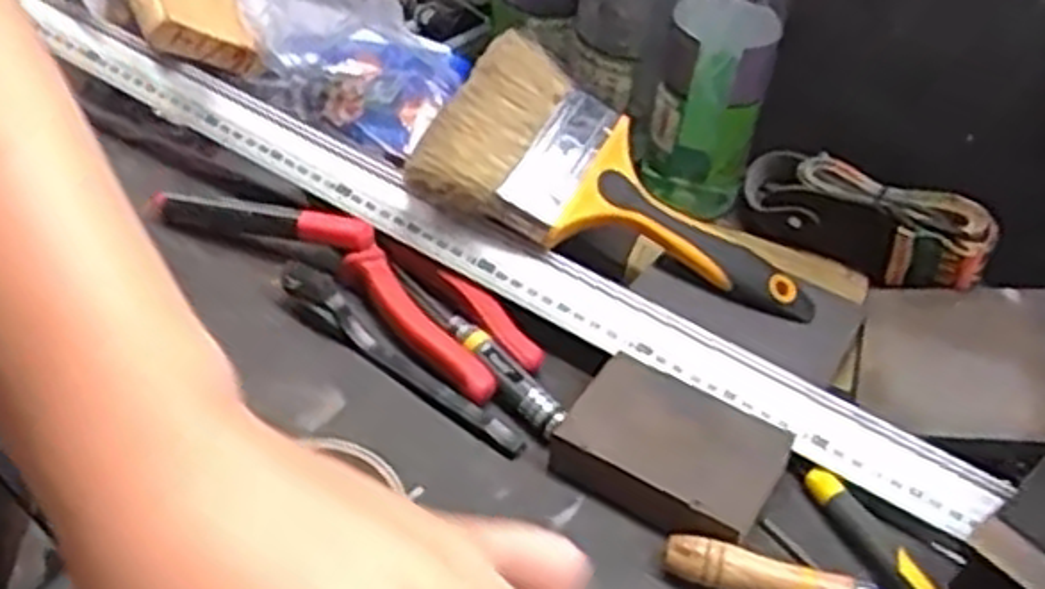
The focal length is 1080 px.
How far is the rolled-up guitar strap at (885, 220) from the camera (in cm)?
65.5
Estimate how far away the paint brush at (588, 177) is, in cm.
61.2
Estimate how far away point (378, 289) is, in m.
0.589
